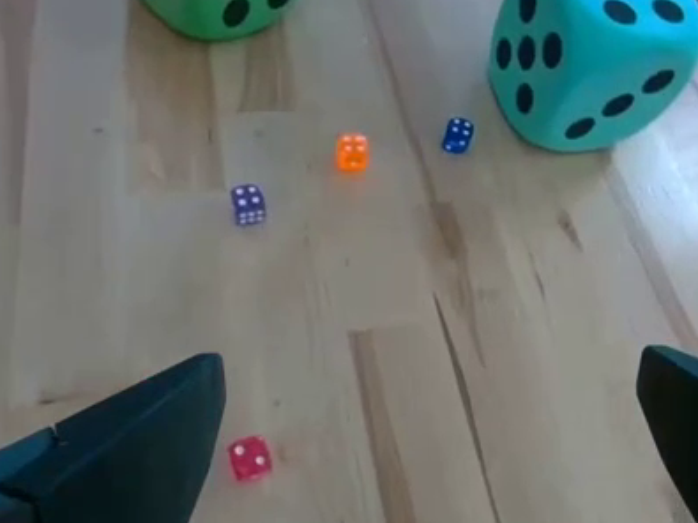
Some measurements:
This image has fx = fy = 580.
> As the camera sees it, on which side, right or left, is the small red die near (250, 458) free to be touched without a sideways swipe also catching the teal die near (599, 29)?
left
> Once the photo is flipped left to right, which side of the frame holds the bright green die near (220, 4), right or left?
right
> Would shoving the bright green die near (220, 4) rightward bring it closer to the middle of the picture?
yes
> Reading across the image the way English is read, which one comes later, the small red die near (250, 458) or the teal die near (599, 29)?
the teal die
